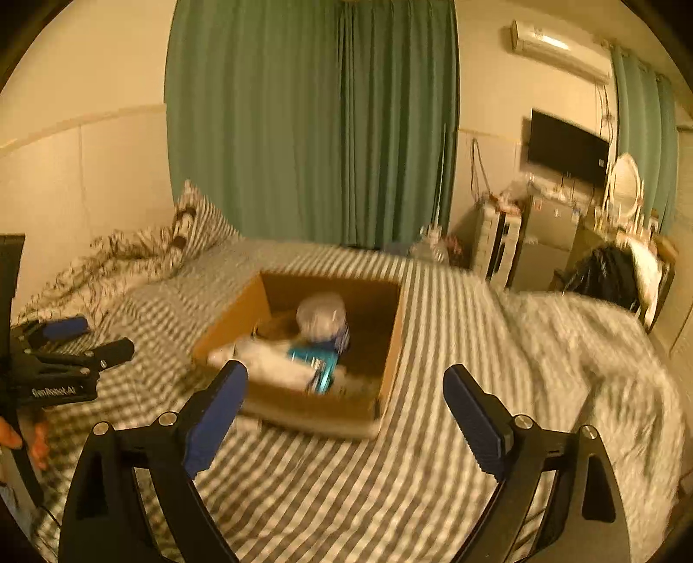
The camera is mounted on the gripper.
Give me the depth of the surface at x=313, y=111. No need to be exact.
1.47 metres

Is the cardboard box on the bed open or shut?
Open

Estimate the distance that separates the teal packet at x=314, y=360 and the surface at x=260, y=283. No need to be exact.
0.15 metres

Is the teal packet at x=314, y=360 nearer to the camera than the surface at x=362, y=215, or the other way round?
the teal packet at x=314, y=360

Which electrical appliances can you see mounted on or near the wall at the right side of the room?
Air conditioner, TV, small fridge

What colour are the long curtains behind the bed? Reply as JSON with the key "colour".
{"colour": "green"}

